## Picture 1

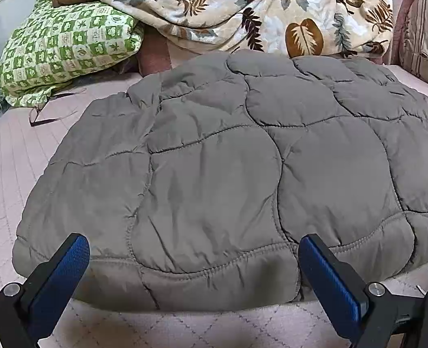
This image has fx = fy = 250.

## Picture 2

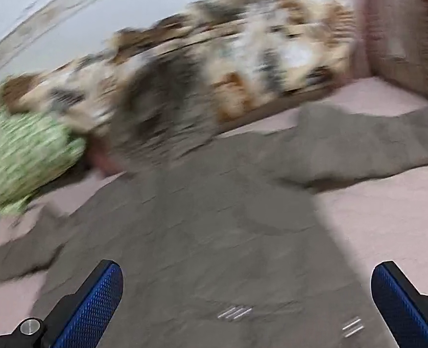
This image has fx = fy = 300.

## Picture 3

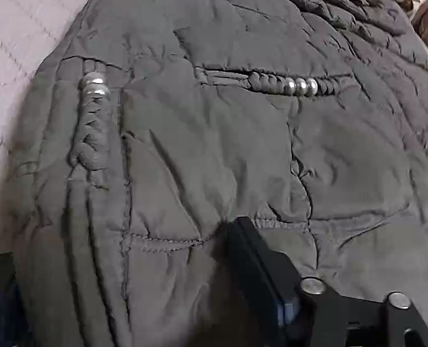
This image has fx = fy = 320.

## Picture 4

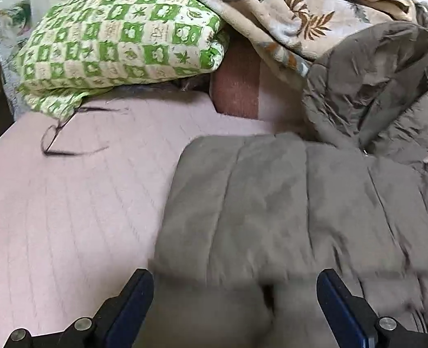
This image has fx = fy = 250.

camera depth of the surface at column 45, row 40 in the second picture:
92.0 cm
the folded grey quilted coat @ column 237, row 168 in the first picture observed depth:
17.3 cm
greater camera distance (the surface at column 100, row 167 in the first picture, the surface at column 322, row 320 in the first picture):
the surface at column 100, row 167 in the first picture
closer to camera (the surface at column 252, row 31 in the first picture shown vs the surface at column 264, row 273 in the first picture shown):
the surface at column 264, row 273 in the first picture shown
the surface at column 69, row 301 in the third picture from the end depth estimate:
8.8 cm
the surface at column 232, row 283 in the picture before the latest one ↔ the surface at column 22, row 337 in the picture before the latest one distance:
6.9 cm
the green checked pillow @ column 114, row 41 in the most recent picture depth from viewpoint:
37.6 cm
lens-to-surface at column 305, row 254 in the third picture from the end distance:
34.9 cm
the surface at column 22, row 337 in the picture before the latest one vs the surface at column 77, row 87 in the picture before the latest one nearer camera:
the surface at column 22, row 337 in the picture before the latest one
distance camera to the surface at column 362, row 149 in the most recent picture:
35.4 cm
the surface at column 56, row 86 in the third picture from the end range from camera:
76.3 cm
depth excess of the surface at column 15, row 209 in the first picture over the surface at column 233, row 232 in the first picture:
13.2 cm
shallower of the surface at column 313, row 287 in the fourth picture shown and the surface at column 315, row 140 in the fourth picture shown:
the surface at column 313, row 287 in the fourth picture shown
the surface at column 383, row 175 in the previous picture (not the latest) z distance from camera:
16.1 cm
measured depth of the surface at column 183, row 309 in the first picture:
15.6 cm
